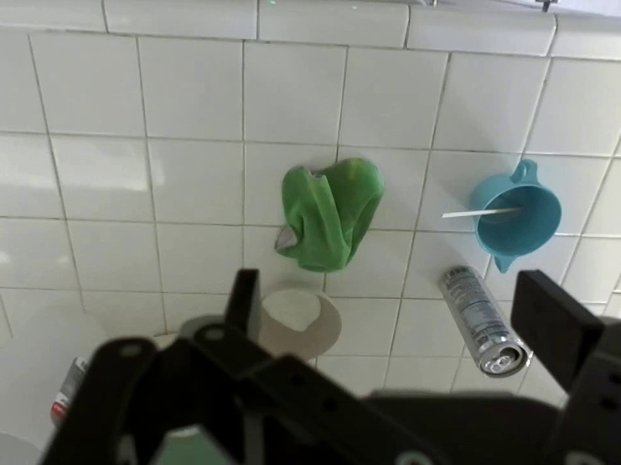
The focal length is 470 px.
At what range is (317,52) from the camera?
0.509m

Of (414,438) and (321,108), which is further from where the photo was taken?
(321,108)

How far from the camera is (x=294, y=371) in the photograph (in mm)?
93

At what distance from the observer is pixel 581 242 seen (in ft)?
2.112

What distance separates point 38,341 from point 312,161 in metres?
0.423

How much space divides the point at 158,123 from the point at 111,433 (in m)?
0.502

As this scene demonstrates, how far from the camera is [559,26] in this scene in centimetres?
50.6

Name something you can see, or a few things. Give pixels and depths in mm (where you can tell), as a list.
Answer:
- crumpled green cloth (329, 217): 568 mm
- upright silver can (482, 319): 554 mm
- thin white stick (458, 214)
- beige bowl (308, 332): 673 mm
- blue two-handled cup (515, 223): 603 mm

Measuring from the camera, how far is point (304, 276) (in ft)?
2.133

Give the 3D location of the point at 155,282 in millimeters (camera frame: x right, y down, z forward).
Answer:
(-212, 69, 644)

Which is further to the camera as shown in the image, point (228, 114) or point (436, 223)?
point (436, 223)

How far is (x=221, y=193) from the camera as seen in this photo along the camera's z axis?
58.4cm

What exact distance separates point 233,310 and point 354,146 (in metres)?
0.456

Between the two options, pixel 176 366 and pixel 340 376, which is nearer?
pixel 176 366

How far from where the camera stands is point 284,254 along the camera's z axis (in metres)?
0.610

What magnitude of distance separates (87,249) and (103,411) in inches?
23.04

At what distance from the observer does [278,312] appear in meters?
0.676

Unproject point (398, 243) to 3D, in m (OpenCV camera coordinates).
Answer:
(0.116, 0.014, 0.630)
